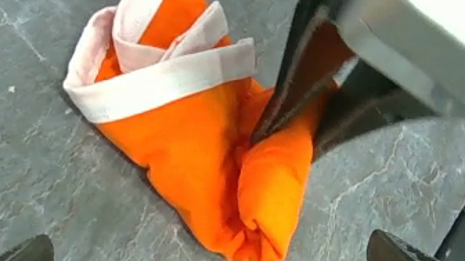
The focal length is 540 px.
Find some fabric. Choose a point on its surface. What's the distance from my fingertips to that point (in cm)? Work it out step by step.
Where the fingertips would meet: at (210, 249), depth ~ 14.9 cm
Fabric: at (161, 79), depth ~ 23.7 cm
Ahead = object depth - fingertip depth = 23.7 - 14.9 = 8.8 cm
Right of the fingertips ~ -2.3 cm
Down from the fingertips ~ -6.3 cm
Distance = sqrt(ahead**2 + right**2 + down**2) = sqrt(8.8**2 + (-2.3)**2 + (-6.3)**2) = 11.1 cm
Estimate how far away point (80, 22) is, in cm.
27.0
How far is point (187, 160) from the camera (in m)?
0.25
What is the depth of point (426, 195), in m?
0.37
